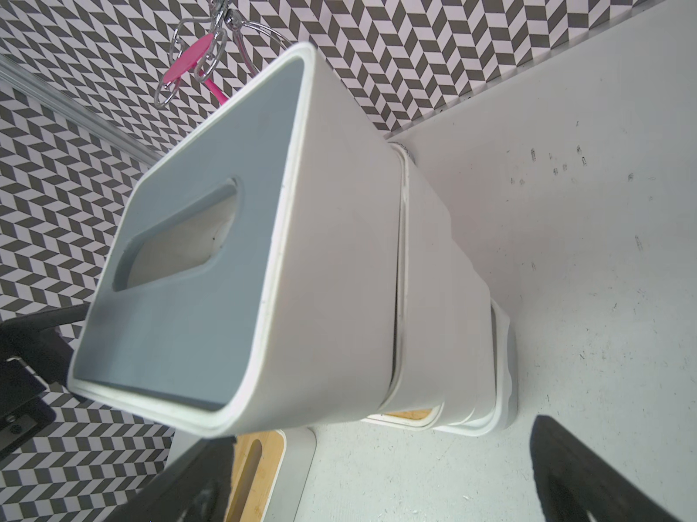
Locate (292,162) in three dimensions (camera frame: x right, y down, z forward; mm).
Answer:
(-18, -31, 99)

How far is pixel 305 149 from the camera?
0.334 ft

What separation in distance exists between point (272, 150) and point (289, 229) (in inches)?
1.44

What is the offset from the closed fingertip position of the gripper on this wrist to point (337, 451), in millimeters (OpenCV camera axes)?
(-22, 195, 308)

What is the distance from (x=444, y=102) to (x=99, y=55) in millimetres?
650

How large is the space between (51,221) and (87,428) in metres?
0.421

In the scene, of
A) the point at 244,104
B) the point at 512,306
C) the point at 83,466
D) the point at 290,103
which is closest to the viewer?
the point at 290,103

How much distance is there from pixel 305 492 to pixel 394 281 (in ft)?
1.347

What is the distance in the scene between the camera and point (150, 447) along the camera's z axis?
733mm

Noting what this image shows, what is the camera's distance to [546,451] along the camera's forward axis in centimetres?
7.8

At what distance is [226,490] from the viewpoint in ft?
0.301

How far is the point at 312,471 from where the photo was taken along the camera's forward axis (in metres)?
0.411

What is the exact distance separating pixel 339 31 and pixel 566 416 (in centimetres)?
56.9

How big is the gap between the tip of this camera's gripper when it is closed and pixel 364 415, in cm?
2.6

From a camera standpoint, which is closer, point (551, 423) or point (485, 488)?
point (551, 423)

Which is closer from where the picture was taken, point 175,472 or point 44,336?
point 175,472

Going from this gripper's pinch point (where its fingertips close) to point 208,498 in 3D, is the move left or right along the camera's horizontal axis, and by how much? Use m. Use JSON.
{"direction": "left", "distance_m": 0.048}

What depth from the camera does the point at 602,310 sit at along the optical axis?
287mm

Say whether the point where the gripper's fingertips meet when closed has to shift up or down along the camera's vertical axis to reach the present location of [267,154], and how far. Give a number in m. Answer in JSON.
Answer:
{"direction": "up", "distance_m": 0.091}

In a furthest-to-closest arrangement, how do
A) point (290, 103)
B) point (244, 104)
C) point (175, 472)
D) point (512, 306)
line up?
point (512, 306) → point (244, 104) → point (290, 103) → point (175, 472)

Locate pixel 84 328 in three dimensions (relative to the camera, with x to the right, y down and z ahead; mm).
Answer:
(-153, 37, 174)

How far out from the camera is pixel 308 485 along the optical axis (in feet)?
1.337

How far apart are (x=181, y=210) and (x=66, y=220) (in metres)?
0.725

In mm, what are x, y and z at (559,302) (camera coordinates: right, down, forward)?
(231, 43, 312)

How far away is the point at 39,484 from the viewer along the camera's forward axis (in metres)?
0.574

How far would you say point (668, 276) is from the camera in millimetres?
266

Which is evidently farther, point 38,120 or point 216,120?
point 38,120
